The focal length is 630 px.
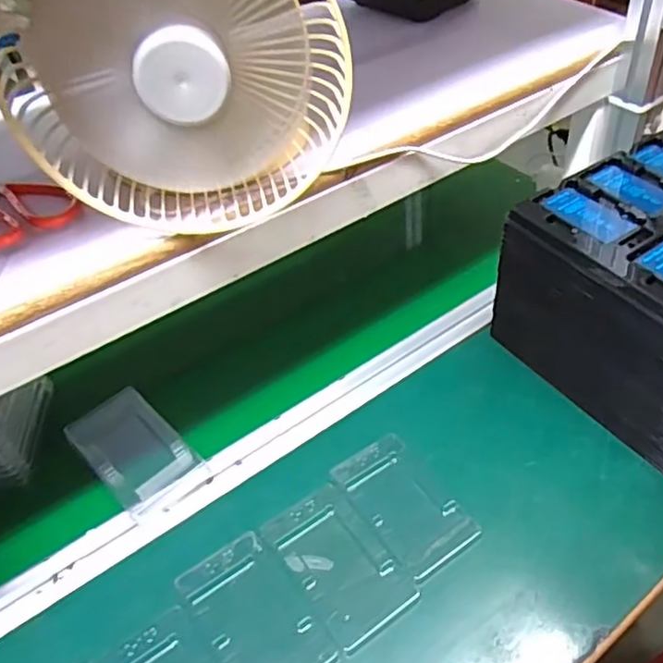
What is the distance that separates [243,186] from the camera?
1.588ft

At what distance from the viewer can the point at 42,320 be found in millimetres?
428

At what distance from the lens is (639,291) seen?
0.489 metres

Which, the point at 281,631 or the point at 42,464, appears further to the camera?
the point at 42,464

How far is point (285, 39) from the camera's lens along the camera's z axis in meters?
0.427

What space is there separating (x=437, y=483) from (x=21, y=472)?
376 mm

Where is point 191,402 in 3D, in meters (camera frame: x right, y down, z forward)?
(-0.188, 0.100, 0.891)

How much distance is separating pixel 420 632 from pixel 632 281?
1.059 feet

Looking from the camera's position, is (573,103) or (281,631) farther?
(573,103)

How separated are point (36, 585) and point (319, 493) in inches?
9.36

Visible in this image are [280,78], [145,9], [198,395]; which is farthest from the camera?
[198,395]

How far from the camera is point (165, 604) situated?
0.492 meters

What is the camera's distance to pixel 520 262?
58.7cm

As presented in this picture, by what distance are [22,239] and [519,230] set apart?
1.293 ft

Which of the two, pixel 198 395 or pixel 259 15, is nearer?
pixel 259 15

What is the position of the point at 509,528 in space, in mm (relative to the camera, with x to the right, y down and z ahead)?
(150, 165, 509)

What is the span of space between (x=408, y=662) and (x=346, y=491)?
149mm

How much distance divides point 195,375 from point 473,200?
572 millimetres

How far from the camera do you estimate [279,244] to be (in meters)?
0.517

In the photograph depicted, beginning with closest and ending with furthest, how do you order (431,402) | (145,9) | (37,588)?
(145,9) < (37,588) < (431,402)

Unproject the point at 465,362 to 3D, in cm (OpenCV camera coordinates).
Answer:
(14.5, 3.3, 66.7)

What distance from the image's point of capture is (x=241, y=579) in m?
0.501

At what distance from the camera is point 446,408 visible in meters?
0.613
